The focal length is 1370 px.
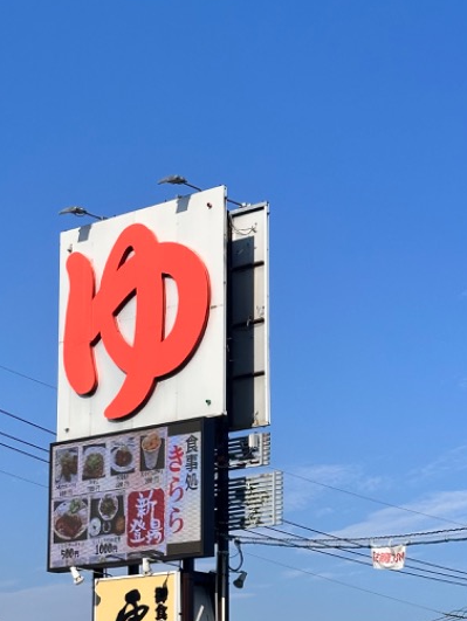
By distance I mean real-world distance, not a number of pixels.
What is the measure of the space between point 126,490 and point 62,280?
4723 millimetres

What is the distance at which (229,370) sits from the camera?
23820 mm

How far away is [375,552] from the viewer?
38.6 meters

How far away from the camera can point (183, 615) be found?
71.3 feet

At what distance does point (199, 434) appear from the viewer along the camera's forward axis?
2252 cm

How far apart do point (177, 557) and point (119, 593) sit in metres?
1.40

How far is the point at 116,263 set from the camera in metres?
24.9

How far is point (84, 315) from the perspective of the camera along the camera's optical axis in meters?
25.2

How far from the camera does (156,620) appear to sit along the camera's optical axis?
22059 mm

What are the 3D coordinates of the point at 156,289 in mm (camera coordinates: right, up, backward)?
(-1364, 369, -24184)

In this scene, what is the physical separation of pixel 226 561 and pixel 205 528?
95 cm

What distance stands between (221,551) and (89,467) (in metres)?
2.93

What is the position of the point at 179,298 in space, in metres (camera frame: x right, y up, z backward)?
(-0.94, 0.20, -23.78)

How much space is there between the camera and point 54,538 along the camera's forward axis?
78.4 feet

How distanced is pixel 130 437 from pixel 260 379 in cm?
245

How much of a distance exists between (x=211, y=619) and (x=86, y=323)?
6.13 m

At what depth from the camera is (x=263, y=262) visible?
943 inches

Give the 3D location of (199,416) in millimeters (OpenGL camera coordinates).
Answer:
(-570, -1791, -22963)
